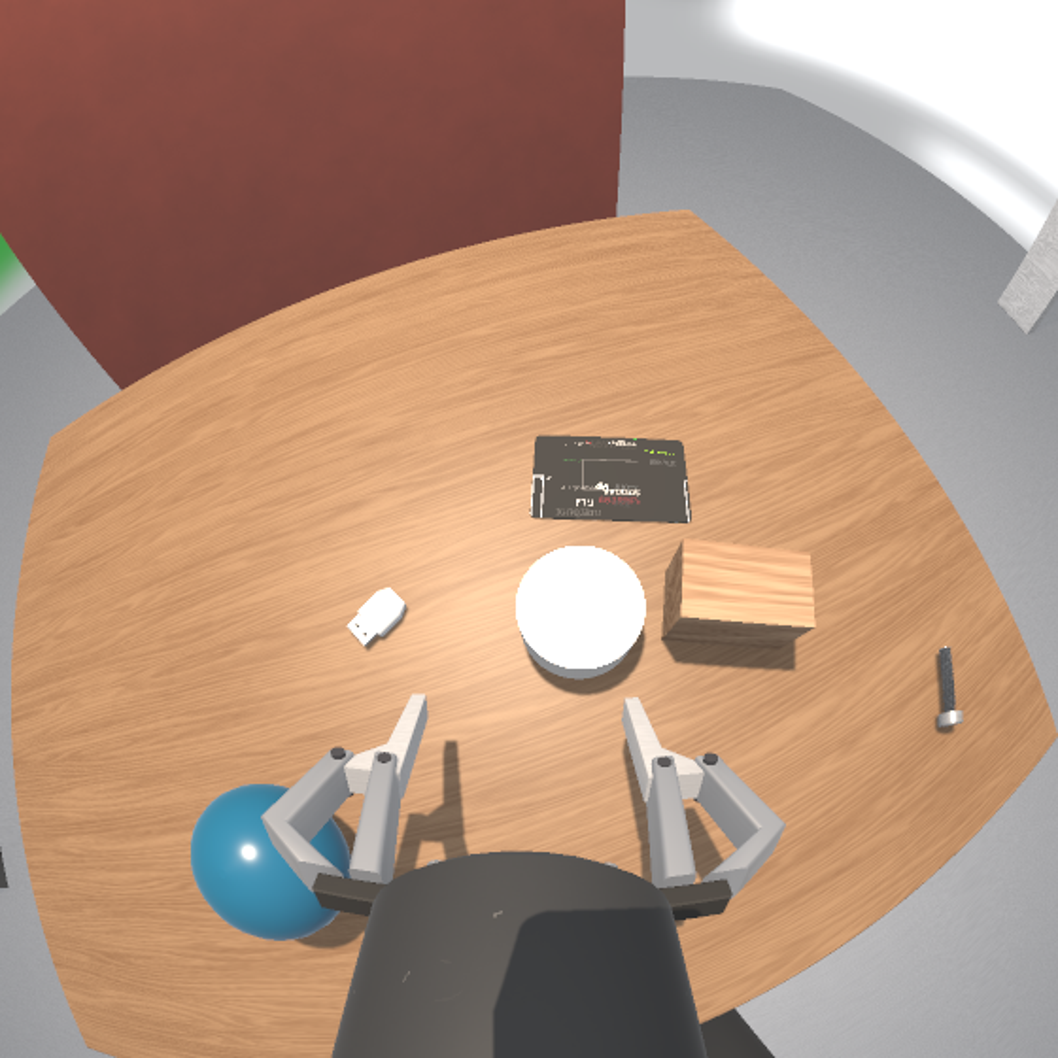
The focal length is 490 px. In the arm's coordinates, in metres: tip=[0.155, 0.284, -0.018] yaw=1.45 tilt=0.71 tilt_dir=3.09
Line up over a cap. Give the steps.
Cap: pixel (580, 611)
Where the gripper would land, going straight down: (530, 719)
Offset right in the image ≈ 0.023 m
Offset up in the image ≈ 0.043 m
Image right, in the arm's axes = (cos(yaw), sin(yaw)) = (cos(1.45), sin(1.45)) = (0.121, 0.993)
Image up, in the arm's axes = (-sin(yaw), cos(yaw)) = (-0.993, 0.121)
Move = offset right × image right + offset up × image up = 0.023 × (0.121, 0.993) + 0.043 × (-0.993, 0.121) = (-0.040, 0.028) m
Target = tip + move = (0.155, 0.284) + (-0.040, 0.028) = (0.115, 0.312) m
Length of the move = √((-0.040)² + 0.028²) = 0.049 m
Lined up before moving (within 0.02 m)? 0.049 ≥ 0.02, so no
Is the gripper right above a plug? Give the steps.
Plug: pixel (376, 614)
Where the gripper would land, going straight down: (530, 719)
Offset right in the image ≈ -0.075 m
Offset up in the image ≈ 0.046 m
Image right, in the arm's axes = (cos(yaw), sin(yaw)) = (cos(1.45), sin(1.45)) = (0.121, 0.993)
Image up, in the arm's axes = (-sin(yaw), cos(yaw)) = (-0.993, 0.121)
Move = offset right × image right + offset up × image up = -0.075 × (0.121, 0.993) + 0.046 × (-0.993, 0.121) = (-0.055, -0.069) m
Target = tip + move = (0.155, 0.284) + (-0.055, -0.069) = (0.100, 0.215) m
Length of the move = √((-0.055)² + (-0.069)²) = 0.088 m
Lined up (within 0.02 m)? 0.088 ≥ 0.02, so no
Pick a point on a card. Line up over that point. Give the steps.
Card: pixel (609, 480)
Where the gripper would land, going straight down: (530, 719)
Offset right in the image ≈ 0.041 m
Offset up in the image ≈ 0.124 m
Image right, in the arm's axes = (cos(yaw), sin(yaw)) = (cos(1.45), sin(1.45)) = (0.121, 0.993)
Image up, in the arm's axes = (-sin(yaw), cos(yaw)) = (-0.993, 0.121)
Move = offset right × image right + offset up × image up = 0.041 × (0.121, 0.993) + 0.124 × (-0.993, 0.121) = (-0.118, 0.056) m
Target = tip + move = (0.155, 0.284) + (-0.118, 0.056) = (0.037, 0.340) m
Length of the move = √((-0.118)² + 0.056²) = 0.131 m
Lined up before moving (within 0.02 m)? 0.131 ≥ 0.02, so no
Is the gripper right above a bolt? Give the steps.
Bolt: pixel (947, 692)
Where the gripper would land, going straight down: (530, 719)
Offset right in the image ≈ 0.226 m
Offset up in the image ≈ -0.011 m (as if seen from straight overhead; perspective puts the point's pixel above the landing spot)
Image right, in the arm's axes = (cos(yaw), sin(yaw)) = (cos(1.45), sin(1.45)) = (0.121, 0.993)
Image up, in the arm's axes = (-sin(yaw), cos(yaw)) = (-0.993, 0.121)
Move = offset right × image right + offset up × image up = 0.226 × (0.121, 0.993) + (-0.011) × (-0.993, 0.121) = (0.038, 0.223) m
Target = tip + move = (0.155, 0.284) + (0.038, 0.223) = (0.193, 0.507) m
Length of the move = √(0.038² + 0.223²) = 0.226 m
Lined up (within 0.02 m)? 0.226 ≥ 0.02, so no
